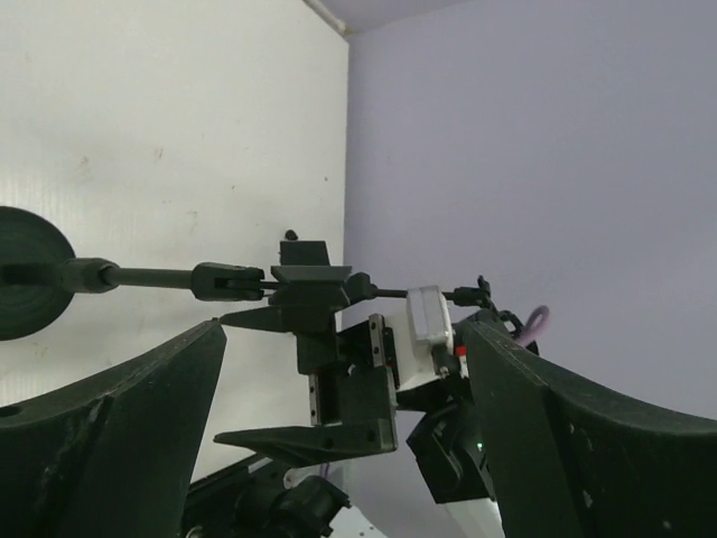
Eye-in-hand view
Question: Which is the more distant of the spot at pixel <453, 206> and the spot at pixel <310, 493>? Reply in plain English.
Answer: For the spot at pixel <453, 206> versus the spot at pixel <310, 493>, the deeper object is the spot at pixel <453, 206>.

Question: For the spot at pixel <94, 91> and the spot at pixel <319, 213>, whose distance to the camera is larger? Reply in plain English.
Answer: In this photo, of the spot at pixel <94, 91> and the spot at pixel <319, 213>, the more distant one is the spot at pixel <319, 213>.

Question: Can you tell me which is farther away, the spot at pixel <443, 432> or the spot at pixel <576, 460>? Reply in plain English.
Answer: Checking the spot at pixel <443, 432> against the spot at pixel <576, 460>, the farther from the camera turns out to be the spot at pixel <443, 432>.

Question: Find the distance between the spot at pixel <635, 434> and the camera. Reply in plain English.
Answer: In camera coordinates, the spot at pixel <635, 434> has a depth of 5.6 centimeters.

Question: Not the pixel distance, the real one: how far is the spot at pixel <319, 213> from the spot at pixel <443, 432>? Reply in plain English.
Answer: The spot at pixel <319, 213> and the spot at pixel <443, 432> are 46.9 centimeters apart.

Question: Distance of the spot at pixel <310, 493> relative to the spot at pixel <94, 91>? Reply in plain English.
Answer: The direct distance between the spot at pixel <94, 91> and the spot at pixel <310, 493> works out to 50.5 centimeters.

